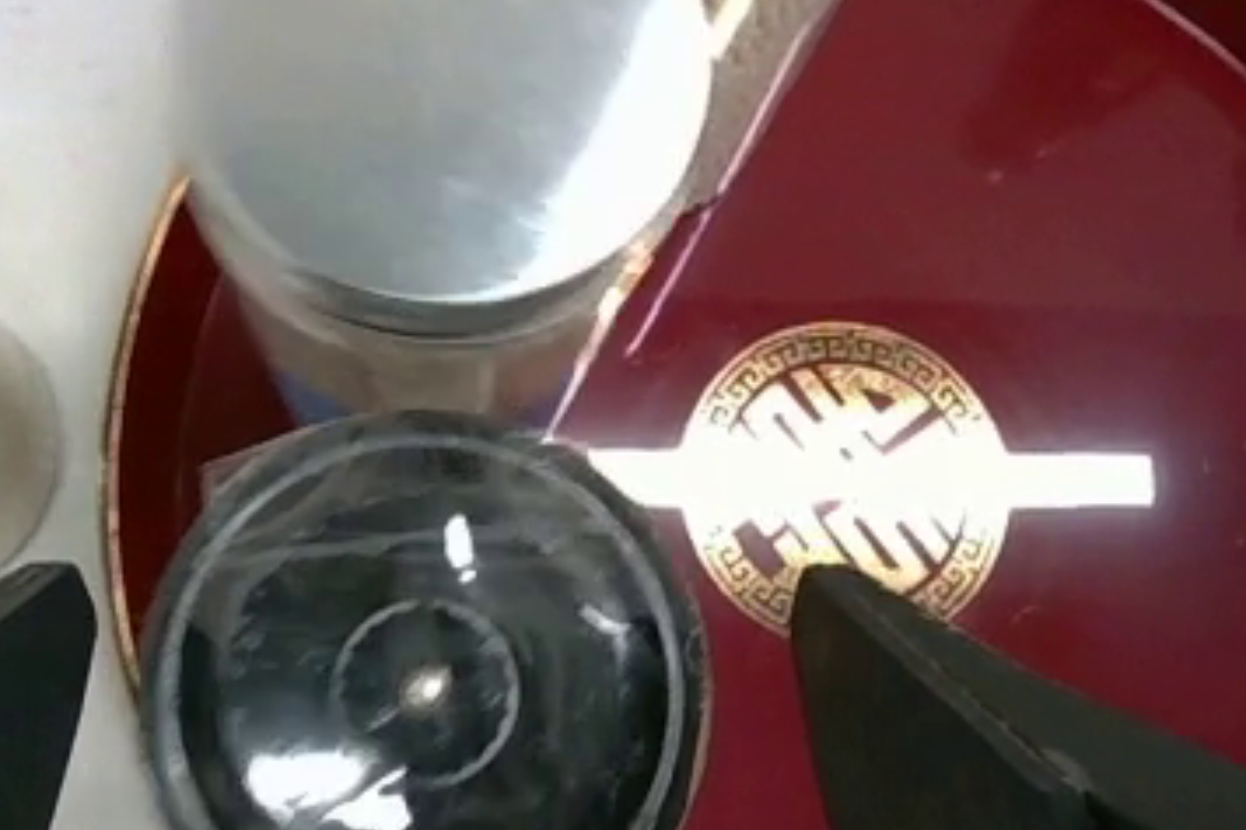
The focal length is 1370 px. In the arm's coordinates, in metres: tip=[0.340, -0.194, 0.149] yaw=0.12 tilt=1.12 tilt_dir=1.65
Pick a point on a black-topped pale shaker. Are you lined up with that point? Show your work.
Black-topped pale shaker: pixel (425, 639)
Where the gripper would land if it went straight down: (434, 598)
Error right in the picture ≈ -0.002 m
Error up in the picture ≈ -0.005 m
Picture right, in the arm's axes = (cos(yaw), sin(yaw)) = (cos(0.12), sin(0.12)) = (0.993, 0.120)
Picture up, in the arm's axes = (-sin(yaw), cos(yaw)) = (-0.120, 0.993)
Move = error right × picture right + error up × picture up = -0.002 × (0.993, 0.120) + (-0.005) × (-0.120, 0.993) = (-0.001, -0.005) m
New position = tip + move = (0.340, -0.194) + (-0.001, -0.005) = (0.339, -0.199) m
Length of the move = √((-0.001)² + (-0.005)²) = 0.005 m
Lined up (within 0.02 m)? 0.005 < 0.02, so yes
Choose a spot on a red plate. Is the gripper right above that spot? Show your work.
Red plate: pixel (1205, 639)
Where the gripper would land if it went straight down: (434, 598)
Error right in the picture ≈ 0.169 m
Error up in the picture ≈ 0.008 m, ignoring height (the point only appears below the landing spot because of the viewpoint)
Picture right, in the arm's axes = (cos(yaw), sin(yaw)) = (cos(0.12), sin(0.12)) = (0.993, 0.120)
Picture up, in the arm's axes = (-sin(yaw), cos(yaw)) = (-0.120, 0.993)
Move = error right × picture right + error up × picture up = 0.169 × (0.993, 0.120) + 0.008 × (-0.120, 0.993) = (0.167, 0.028) m
New position = tip + move = (0.340, -0.194) + (0.167, 0.028) = (0.507, -0.166) m
Length of the move = √(0.167² + 0.028²) = 0.169 m
Lined up (within 0.02 m)? 0.169 ≥ 0.02, so no
